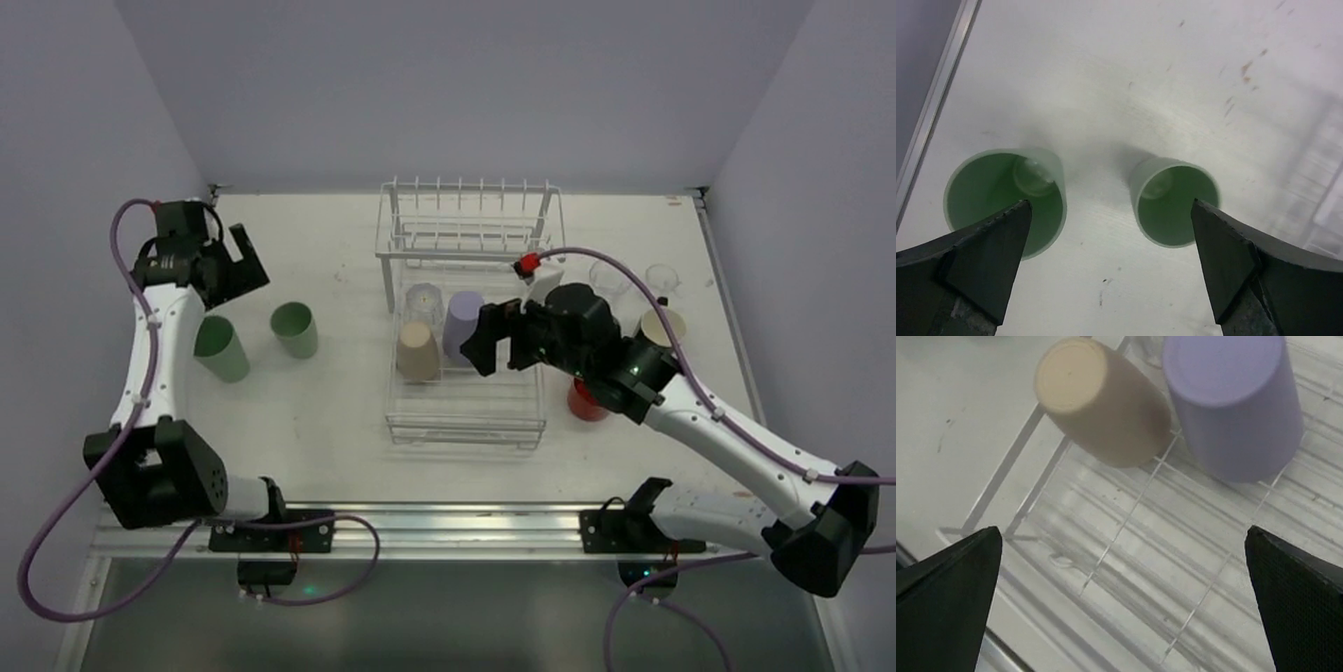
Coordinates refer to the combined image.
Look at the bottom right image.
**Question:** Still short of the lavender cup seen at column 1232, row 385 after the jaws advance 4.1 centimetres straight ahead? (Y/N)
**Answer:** Y

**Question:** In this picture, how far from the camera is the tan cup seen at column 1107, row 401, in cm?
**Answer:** approx. 25.8 centimetres

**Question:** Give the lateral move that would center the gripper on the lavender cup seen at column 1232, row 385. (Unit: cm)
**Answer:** right: 5.3 centimetres

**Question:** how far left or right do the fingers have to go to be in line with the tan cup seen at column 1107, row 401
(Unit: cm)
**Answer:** left: 1.0 centimetres

